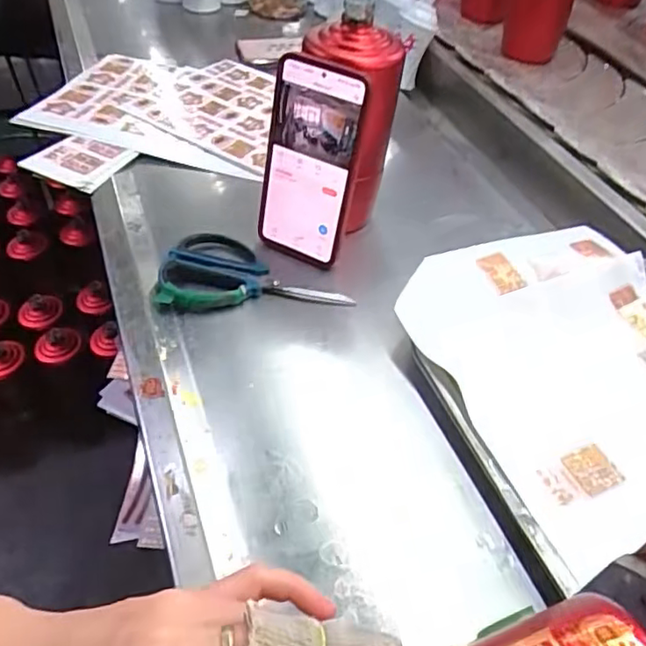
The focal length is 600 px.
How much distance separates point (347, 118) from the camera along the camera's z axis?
468mm

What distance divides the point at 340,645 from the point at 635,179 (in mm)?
605

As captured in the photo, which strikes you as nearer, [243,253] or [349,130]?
[349,130]

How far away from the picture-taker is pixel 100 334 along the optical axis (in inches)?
39.67

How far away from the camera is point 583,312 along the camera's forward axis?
0.501m

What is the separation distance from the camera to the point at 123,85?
0.764 metres

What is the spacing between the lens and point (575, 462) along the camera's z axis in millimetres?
419

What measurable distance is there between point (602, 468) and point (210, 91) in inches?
24.96

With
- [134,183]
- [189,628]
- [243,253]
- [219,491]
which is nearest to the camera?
[189,628]

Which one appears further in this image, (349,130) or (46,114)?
(46,114)

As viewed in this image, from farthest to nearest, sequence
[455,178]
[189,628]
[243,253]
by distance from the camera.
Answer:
[455,178]
[243,253]
[189,628]

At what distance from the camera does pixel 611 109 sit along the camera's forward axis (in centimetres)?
77.6

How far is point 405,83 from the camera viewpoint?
851mm

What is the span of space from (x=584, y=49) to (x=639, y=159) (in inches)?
11.00

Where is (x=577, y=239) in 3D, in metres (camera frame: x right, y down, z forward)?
(0.240, -0.079, 0.563)

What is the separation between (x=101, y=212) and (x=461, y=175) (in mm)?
406

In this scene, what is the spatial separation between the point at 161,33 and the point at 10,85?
3.089 ft

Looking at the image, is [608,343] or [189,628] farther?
[608,343]

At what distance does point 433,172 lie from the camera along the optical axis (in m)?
0.694

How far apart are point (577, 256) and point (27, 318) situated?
3.008ft

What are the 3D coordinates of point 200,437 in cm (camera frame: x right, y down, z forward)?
(-8.5, 8.0, 41.8)

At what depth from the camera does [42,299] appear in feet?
3.411

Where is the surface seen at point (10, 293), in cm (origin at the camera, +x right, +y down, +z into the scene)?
(-60.8, -5.7, 116.3)
